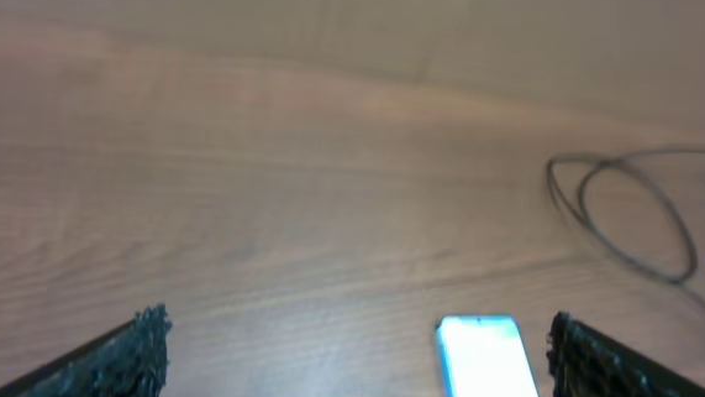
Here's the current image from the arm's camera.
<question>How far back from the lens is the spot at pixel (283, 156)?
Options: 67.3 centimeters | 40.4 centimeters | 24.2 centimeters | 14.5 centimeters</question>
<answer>40.4 centimeters</answer>
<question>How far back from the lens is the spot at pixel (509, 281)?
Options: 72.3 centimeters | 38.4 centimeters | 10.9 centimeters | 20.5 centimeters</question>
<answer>38.4 centimeters</answer>
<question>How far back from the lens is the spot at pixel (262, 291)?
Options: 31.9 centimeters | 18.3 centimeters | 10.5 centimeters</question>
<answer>31.9 centimeters</answer>
